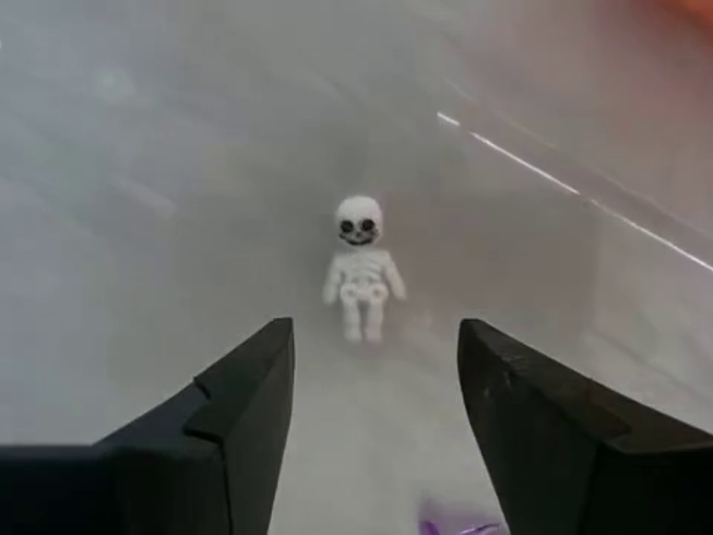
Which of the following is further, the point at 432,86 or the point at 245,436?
the point at 432,86

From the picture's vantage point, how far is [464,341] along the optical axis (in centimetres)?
10.5

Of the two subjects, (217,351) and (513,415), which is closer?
(513,415)

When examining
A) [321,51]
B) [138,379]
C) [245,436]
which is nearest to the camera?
[245,436]

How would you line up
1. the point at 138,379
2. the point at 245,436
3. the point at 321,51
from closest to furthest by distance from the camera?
the point at 245,436
the point at 321,51
the point at 138,379

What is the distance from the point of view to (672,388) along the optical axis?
5.25 inches

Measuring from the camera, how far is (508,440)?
8.5cm

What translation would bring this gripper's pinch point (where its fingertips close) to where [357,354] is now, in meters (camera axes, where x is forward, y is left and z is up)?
(0.022, 0.007, -0.005)

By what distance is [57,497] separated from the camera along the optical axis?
34 mm

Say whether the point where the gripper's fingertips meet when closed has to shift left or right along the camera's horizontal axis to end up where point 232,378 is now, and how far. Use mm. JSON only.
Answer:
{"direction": "left", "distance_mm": 27}

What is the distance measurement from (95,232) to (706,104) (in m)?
0.15

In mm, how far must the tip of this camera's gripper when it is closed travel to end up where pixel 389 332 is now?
21

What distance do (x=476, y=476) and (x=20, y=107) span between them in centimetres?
15.5

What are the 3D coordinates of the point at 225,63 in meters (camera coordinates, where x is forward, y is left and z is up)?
(0.114, 0.031, 0.048)

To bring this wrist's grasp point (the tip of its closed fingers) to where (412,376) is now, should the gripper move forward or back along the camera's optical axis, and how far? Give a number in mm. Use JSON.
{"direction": "forward", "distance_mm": 24}

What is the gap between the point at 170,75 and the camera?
0.12 metres

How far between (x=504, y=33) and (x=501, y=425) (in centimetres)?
8.6

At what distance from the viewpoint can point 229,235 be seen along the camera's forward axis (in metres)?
0.12

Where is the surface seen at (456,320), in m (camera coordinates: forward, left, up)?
(0.129, -0.026, -0.014)

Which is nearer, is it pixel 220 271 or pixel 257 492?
pixel 257 492

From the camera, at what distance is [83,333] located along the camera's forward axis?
13.1 cm

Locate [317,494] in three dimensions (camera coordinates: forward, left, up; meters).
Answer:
(0.142, 0.012, -0.066)

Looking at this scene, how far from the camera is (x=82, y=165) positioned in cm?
12.0

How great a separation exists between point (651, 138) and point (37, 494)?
0.13 meters

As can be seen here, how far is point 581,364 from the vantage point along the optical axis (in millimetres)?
132

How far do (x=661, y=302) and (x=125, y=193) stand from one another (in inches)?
5.52
